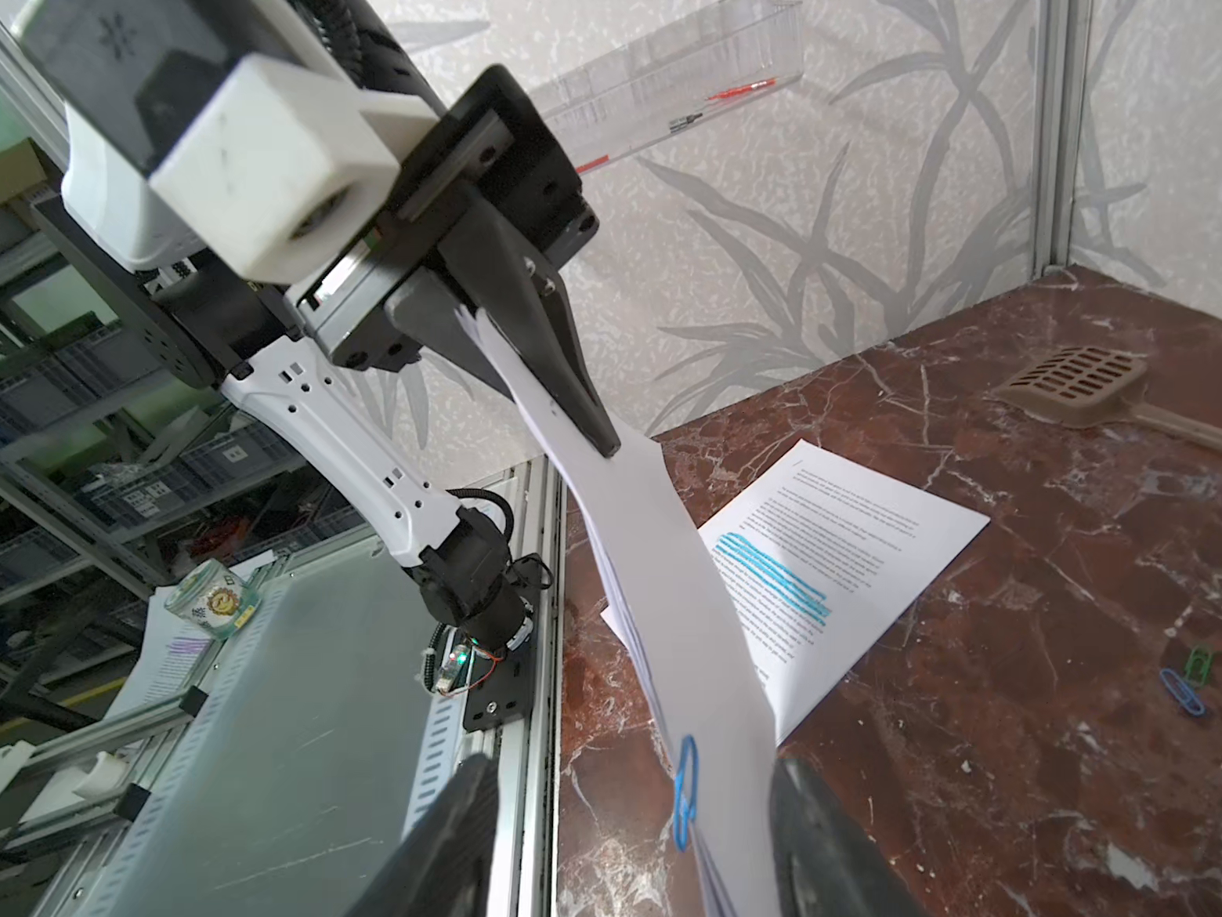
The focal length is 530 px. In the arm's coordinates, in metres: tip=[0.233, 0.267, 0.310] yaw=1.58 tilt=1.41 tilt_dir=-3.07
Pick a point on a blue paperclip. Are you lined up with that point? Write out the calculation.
Blue paperclip: at (1173, 680)
Spot straight below the gripper: (689, 852)
Error right in the picture ≈ 0.241 m
Error up in the picture ≈ 0.148 m
Picture right, in the arm's axes = (cos(yaw), sin(yaw)) = (cos(1.58), sin(1.58)) = (-0.009, 1.000)
Picture up, in the arm's axes = (-sin(yaw), cos(yaw)) = (-1.000, -0.009)
Move = error right · picture right + error up · picture up = 0.241 · (-0.009, 1.000) + 0.148 · (-1.000, -0.009) = (-0.150, 0.240) m
Goal = tip + move = (0.233, 0.267) + (-0.150, 0.240) = (0.083, 0.507) m
Distance to move = √((-0.150)² + 0.240²) = 0.283 m
Lined up (within 0.02 m)? 0.283 ≥ 0.02, so no
